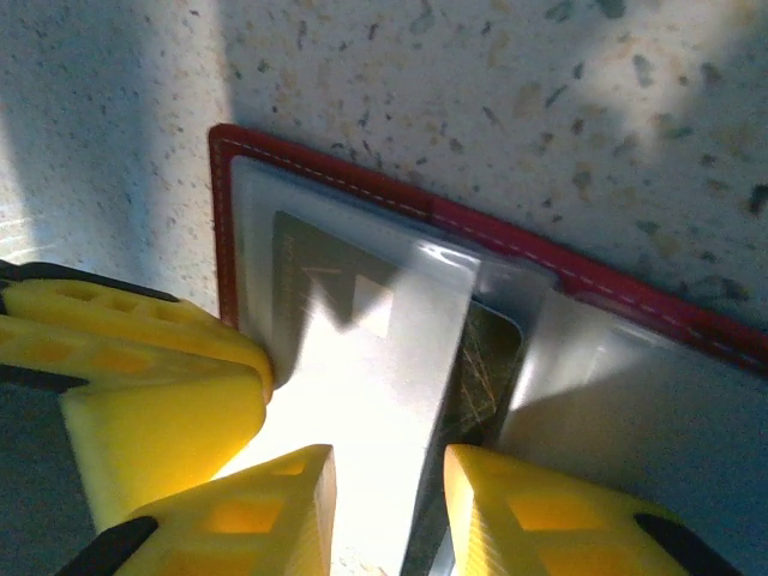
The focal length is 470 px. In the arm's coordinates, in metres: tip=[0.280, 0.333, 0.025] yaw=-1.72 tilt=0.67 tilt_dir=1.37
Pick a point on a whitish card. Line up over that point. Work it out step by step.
Whitish card: at (360, 360)
Where the gripper would land: (408, 451)
Error right in the picture ~ -0.012 m
Error up in the picture ~ 0.018 m
Picture right, in the arm's axes = (cos(yaw), sin(yaw)) = (cos(-1.72), sin(-1.72)) = (-0.149, -0.989)
Picture up, in the arm's axes = (-sin(yaw), cos(yaw)) = (0.989, -0.149)
Move = error right * picture right + error up * picture up = -0.012 * (-0.149, -0.989) + 0.018 * (0.989, -0.149) = (0.020, 0.009) m
Target = tip + move = (0.280, 0.333) + (0.020, 0.009) = (0.300, 0.342) m
Distance to move = sqrt(0.020**2 + 0.009**2) = 0.022 m
Lined up already (within 0.02 m)? 0.022 >= 0.02, so no
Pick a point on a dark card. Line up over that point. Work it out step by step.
Dark card: at (480, 366)
Where the gripper would land: (408, 451)
Error right in the picture ~ 0.014 m
Error up in the picture ~ 0.026 m
Picture right, in the arm's axes = (cos(yaw), sin(yaw)) = (cos(-1.72), sin(-1.72)) = (-0.149, -0.989)
Picture up, in the arm's axes = (-sin(yaw), cos(yaw)) = (0.989, -0.149)
Move = error right * picture right + error up * picture up = 0.014 * (-0.149, -0.989) + 0.026 * (0.989, -0.149) = (0.024, -0.018) m
Target = tip + move = (0.280, 0.333) + (0.024, -0.018) = (0.304, 0.315) m
Distance to move = sqrt(0.024**2 + (-0.018)**2) = 0.030 m
Lined up already (within 0.02 m)? 0.030 >= 0.02, so no
